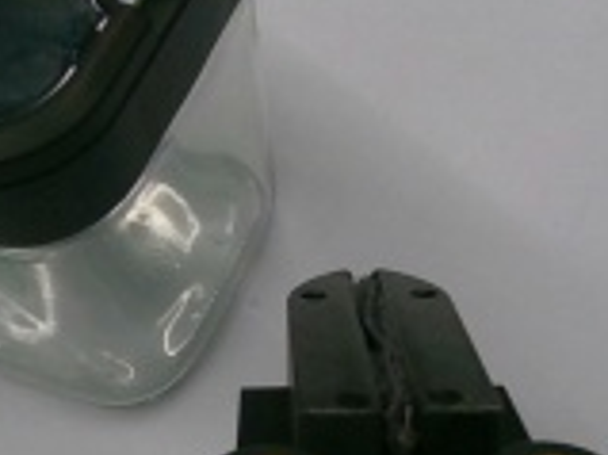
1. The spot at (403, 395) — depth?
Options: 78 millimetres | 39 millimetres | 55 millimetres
78 millimetres
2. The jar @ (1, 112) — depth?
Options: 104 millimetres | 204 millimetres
104 millimetres
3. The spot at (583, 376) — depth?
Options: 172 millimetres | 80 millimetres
172 millimetres
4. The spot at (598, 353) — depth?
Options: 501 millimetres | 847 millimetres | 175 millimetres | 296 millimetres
175 millimetres
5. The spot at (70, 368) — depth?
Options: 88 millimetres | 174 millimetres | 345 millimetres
174 millimetres
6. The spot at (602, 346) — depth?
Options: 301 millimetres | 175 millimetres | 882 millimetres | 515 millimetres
175 millimetres
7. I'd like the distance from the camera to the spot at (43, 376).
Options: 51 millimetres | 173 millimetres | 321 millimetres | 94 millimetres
173 millimetres
